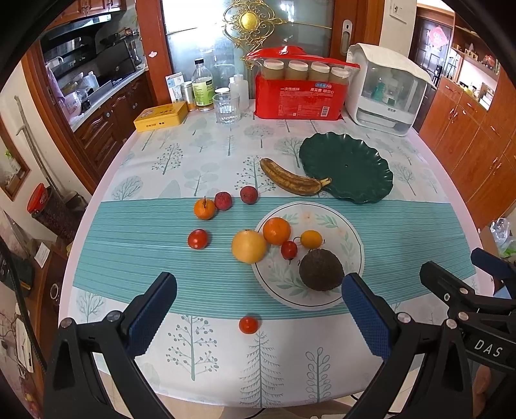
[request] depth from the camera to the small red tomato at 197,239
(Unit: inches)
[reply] 12.4 in
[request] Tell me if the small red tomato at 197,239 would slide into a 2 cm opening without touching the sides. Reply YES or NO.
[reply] NO
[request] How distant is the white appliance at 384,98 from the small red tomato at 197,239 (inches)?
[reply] 26.8 in
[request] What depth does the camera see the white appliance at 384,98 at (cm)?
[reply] 45.8 cm
